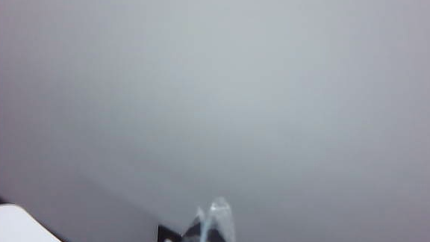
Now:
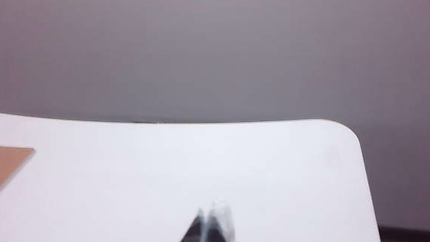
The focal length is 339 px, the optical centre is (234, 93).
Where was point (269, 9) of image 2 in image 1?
[328, 203]
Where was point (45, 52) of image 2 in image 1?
[115, 143]
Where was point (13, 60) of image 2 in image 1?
[86, 136]
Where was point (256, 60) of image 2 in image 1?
[299, 236]
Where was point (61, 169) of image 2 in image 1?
out of view
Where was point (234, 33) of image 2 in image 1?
[287, 205]
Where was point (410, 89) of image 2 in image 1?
out of view
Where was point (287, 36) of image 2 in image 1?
[337, 232]
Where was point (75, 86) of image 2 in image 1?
[128, 177]
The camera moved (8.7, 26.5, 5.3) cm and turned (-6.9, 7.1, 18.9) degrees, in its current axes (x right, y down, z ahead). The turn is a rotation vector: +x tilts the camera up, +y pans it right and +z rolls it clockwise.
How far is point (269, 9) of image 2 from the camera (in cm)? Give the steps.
Same point in image 1: (328, 203)
Lens distortion: small
With the camera's turn undone = (328, 203) rotated by (6.9, -7.1, -18.9) degrees = (305, 130)
Parallax in y = 130 - 9 = 121 px
Pixels from centre = 130 - 93 = 37 px
Depth = (focal length · move down - pixels from centre · move ahead) / parallax = (339 · 26.5 - 37 · 5.3) / 121 = (8983.5 - 196.1) / 121 = 8787.4 / 121 = 72.6 cm
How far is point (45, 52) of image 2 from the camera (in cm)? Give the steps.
Same point in image 1: (115, 143)
Lens distortion: small
With the camera's turn undone = (115, 143) rotated by (6.9, -7.1, -18.9) degrees = (86, 148)
Parallax in y = 148 - 52 = 96 px
Pixels from centre = 148 - 93 = 55 px
Depth = (focal length · move down - pixels from centre · move ahead) / parallax = (339 · 26.5 - 55 · 5.3) / 96 = (8983.5 - 291.5) / 96 = 8692 / 96 = 90.5 cm
